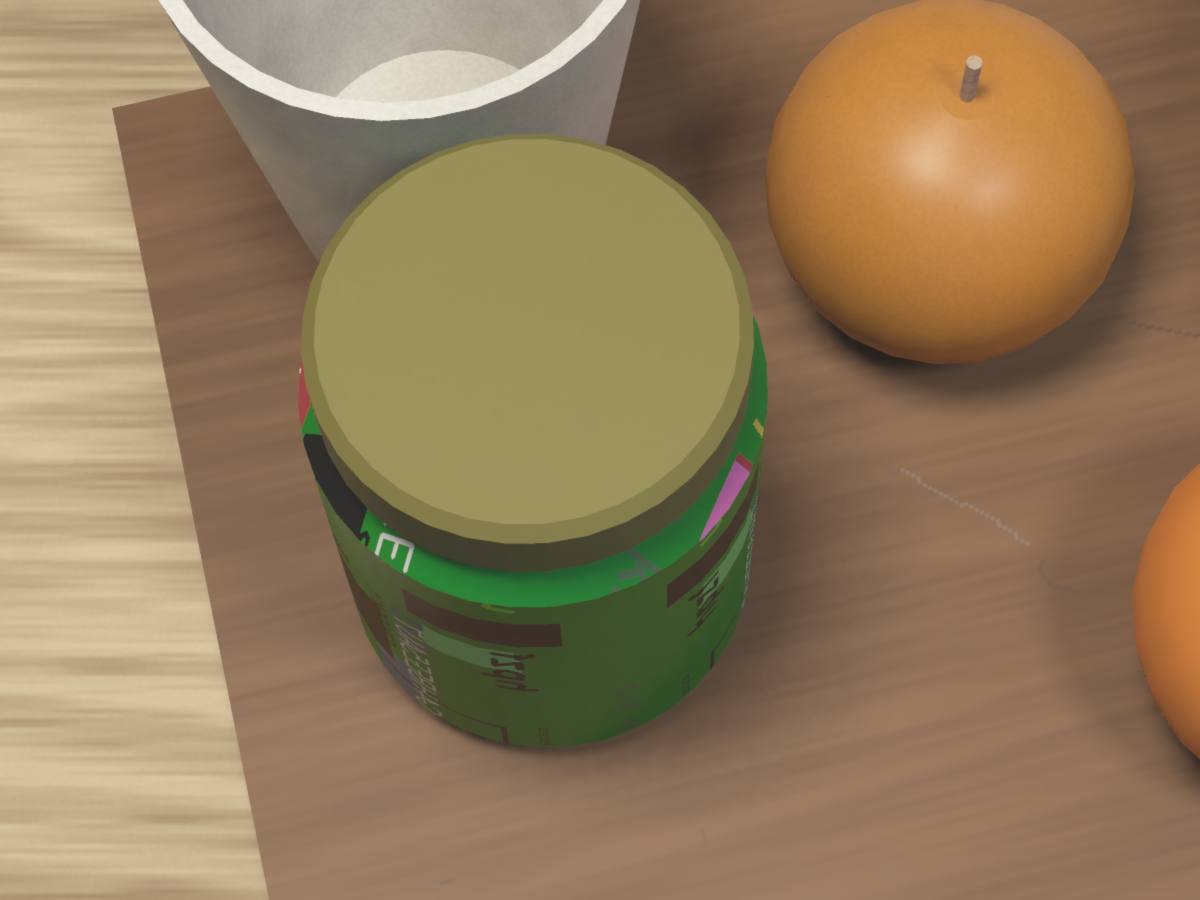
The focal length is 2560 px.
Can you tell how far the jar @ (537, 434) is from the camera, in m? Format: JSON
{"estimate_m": 0.345}
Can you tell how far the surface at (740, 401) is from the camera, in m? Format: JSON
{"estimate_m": 0.348}
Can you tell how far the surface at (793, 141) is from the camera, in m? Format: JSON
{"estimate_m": 0.422}
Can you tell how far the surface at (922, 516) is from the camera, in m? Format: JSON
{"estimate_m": 0.442}
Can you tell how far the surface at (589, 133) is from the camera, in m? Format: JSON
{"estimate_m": 0.414}
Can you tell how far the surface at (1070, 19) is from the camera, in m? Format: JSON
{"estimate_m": 0.480}
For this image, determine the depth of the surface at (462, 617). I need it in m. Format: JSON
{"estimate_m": 0.365}
